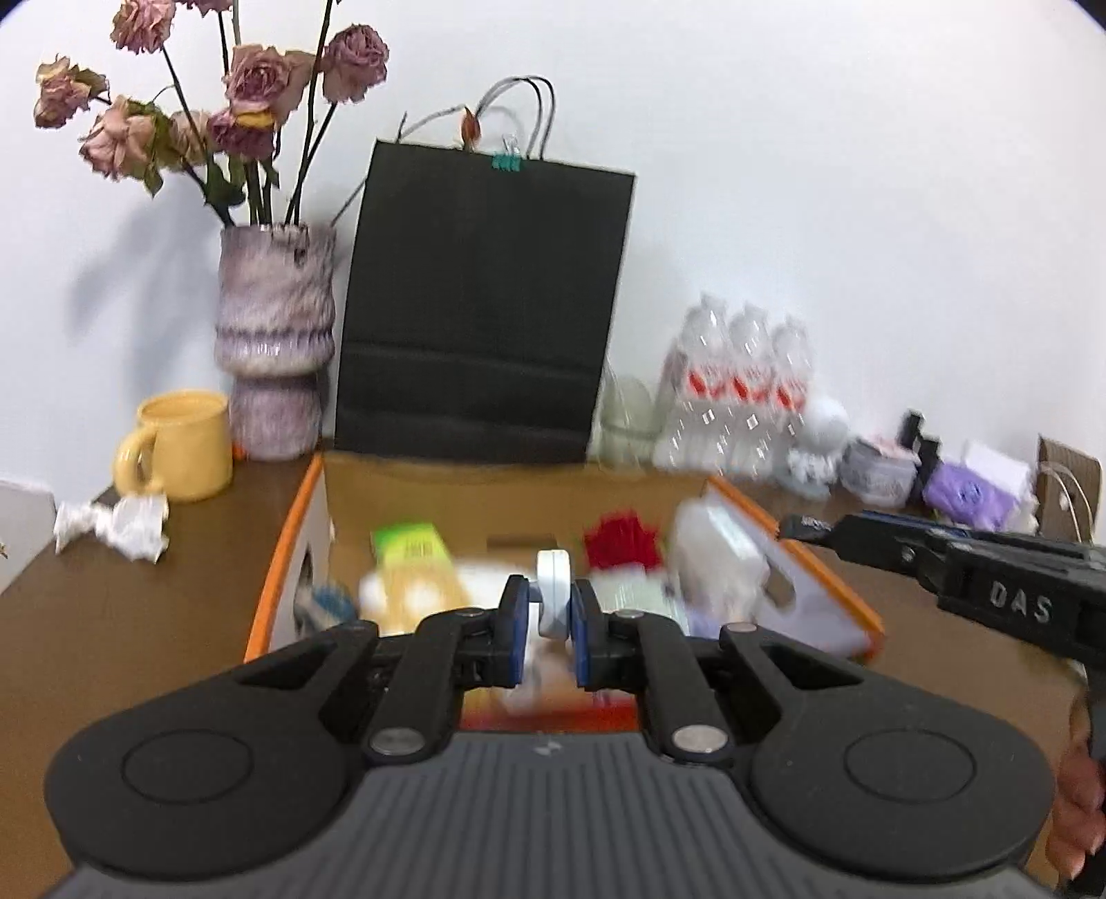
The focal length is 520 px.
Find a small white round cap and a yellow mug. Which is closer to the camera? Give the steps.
Small white round cap: pixel (554, 588), depth ≈ 14.5 cm
Yellow mug: pixel (184, 453), depth ≈ 36.4 cm
Compare the depths: 14.5 < 36.4
Closer: small white round cap
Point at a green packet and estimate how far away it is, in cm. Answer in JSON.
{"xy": [408, 547], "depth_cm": 34.8}
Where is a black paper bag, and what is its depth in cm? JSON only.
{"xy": [477, 312], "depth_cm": 46.0}
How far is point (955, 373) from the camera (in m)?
0.689
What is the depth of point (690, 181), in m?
0.534
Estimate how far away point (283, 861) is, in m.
0.034
